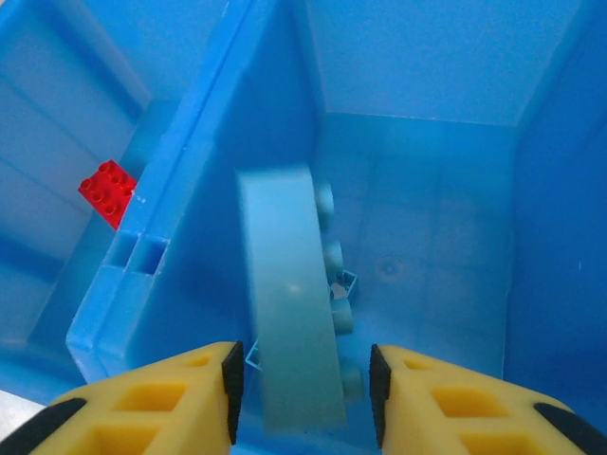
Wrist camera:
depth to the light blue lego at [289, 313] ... 8.1 cm
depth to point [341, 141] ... 25.4 cm
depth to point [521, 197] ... 20.2 cm
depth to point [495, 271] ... 20.0 cm
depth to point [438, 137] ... 24.0 cm
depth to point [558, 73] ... 18.3 cm
